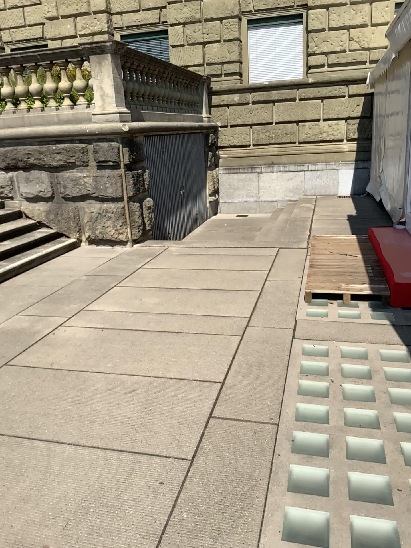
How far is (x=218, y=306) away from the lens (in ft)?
14.1

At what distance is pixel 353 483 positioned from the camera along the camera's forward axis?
2.08 meters

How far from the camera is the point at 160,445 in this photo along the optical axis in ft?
7.82

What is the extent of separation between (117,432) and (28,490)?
1.75 ft

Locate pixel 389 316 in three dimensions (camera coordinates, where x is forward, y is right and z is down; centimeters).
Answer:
(394, 160, 42)

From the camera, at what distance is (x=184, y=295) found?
185 inches

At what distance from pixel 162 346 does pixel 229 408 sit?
978 mm

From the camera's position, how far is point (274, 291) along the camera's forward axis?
4.65m

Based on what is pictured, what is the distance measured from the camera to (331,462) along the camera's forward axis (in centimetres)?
220

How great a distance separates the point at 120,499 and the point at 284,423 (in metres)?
0.97

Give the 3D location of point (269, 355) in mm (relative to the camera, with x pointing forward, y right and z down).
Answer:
(3309, 473, 635)

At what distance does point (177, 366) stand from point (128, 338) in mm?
678

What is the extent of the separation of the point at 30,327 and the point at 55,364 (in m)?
0.95

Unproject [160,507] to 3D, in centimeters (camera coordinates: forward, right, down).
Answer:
(200, -19, 105)

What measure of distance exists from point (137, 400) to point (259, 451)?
86 cm

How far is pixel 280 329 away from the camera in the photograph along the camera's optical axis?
3.73 metres

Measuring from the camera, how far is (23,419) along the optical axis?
2.68m

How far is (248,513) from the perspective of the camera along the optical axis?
6.36 feet
